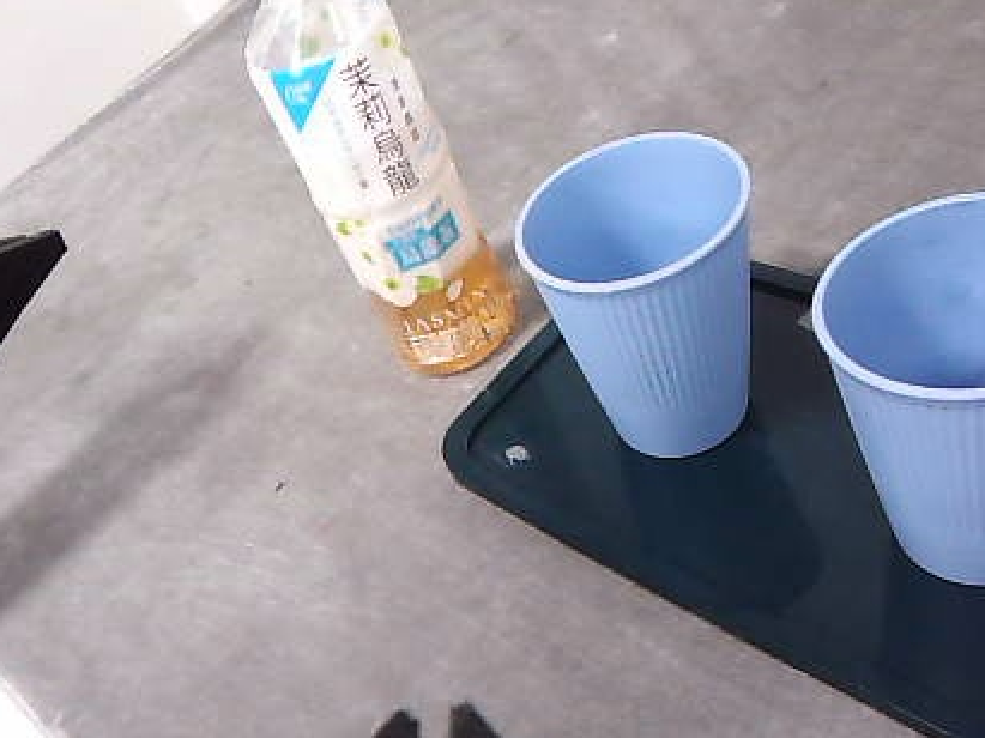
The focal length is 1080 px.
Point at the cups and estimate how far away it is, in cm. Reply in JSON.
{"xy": [648, 283], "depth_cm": 35.7}
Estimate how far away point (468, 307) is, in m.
0.495
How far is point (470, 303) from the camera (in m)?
0.494
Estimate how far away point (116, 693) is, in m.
0.474
